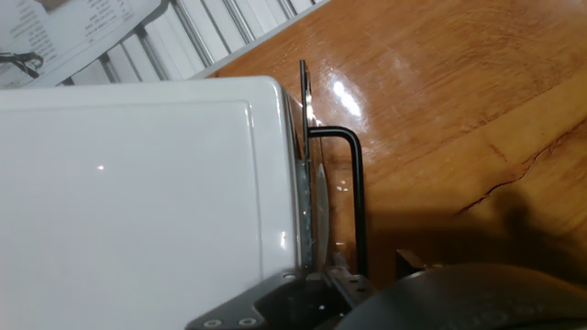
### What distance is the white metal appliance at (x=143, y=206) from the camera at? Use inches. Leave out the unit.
7.5

